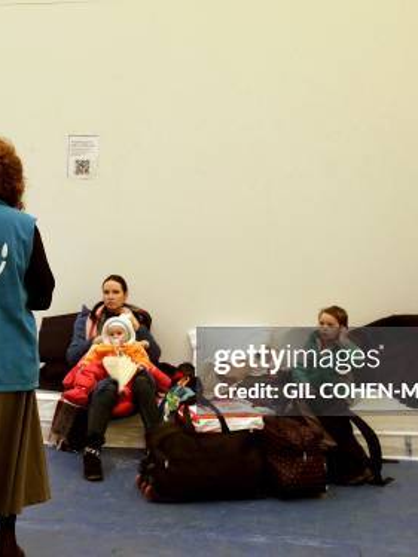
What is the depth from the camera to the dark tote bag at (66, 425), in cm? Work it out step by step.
Edges: (65, 400), (65, 451)
Actual size across the line of sight ≈ 28.4 cm
Size in the image = 451 - 400 = 51 px
Focal length ≈ 790 px
Depth = focal length * actual size / size in the image = 790 * 28.4 / 51 = 439.9 cm
